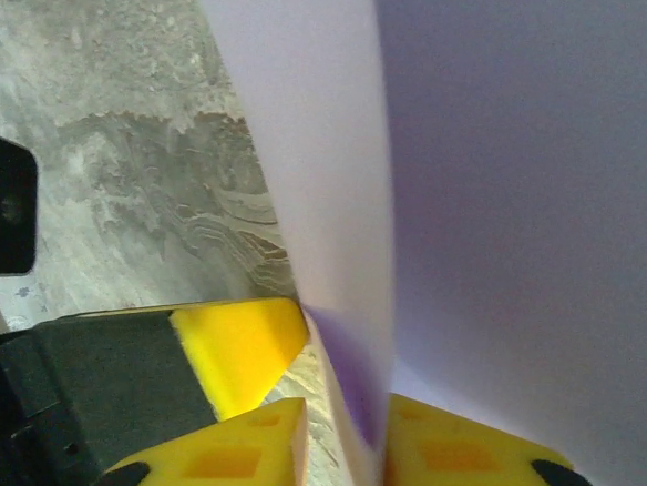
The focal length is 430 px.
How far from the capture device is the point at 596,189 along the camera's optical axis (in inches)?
2.68

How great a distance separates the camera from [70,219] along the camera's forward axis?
0.319 metres

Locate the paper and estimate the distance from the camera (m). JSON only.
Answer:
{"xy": [512, 206], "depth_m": 0.079}

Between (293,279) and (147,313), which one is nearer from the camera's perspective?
(147,313)

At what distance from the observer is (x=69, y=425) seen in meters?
0.110

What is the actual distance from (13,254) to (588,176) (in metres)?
0.163

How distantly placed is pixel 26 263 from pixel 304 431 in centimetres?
12.0

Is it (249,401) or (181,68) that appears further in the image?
(181,68)

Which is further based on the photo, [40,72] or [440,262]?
[40,72]

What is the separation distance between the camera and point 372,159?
100mm

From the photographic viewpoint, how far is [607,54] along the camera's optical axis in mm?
63

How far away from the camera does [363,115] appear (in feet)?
0.324

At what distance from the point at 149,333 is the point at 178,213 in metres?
0.086

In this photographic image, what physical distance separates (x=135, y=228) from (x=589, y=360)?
0.687 feet

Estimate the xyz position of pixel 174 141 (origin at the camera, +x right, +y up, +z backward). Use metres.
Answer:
(-0.057, 0.039, -0.169)

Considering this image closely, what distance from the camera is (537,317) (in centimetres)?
8.0

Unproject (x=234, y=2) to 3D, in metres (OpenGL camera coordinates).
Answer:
(-0.025, 0.067, -0.122)

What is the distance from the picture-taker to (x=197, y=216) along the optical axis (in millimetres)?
171
